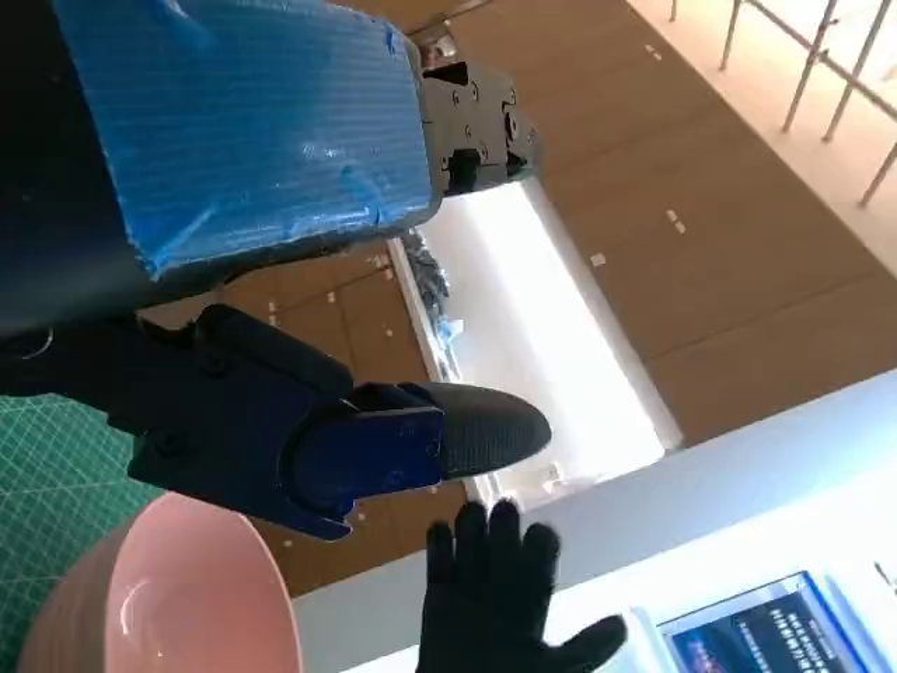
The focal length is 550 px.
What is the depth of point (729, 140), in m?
2.232
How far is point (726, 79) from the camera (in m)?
2.789
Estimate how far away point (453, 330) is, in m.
2.284
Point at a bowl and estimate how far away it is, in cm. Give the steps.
Position in the image: (178, 592)
Endpoints: (59, 583), (283, 583)
Span in the image = 283 - 59 = 224 px
Real span ~ 14.7 cm
Distance = focal length * real span / span in the image = 550 * 14.7 / 224 = 36.1 cm
